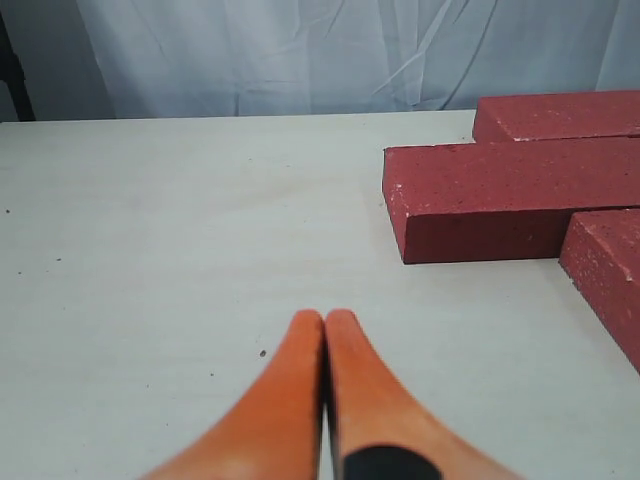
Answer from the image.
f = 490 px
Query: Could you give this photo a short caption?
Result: Gripper facing dark red blocks on a table
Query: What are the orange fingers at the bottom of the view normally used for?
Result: gripping and picking things up
Query: Estimate depth: the spot at pixel column 380, row 319. Reply in plain English.
Result: About 35.4 cm from the camera.
Query: The red bricks seen at column 500, row 200 and the pale cream table seen at column 180, row 229: which one is nearer to the camera? Reply in plain English.
Result: Pretty sure it's the red bricks.
Query: How far does the spot at pixel column 29, row 348 lie from the point of view of this shot? Reply in plain English.
Result: Looks like 33.9 cm.
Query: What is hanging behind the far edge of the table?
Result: A pale, wrinkled sheet hangs behind the table.
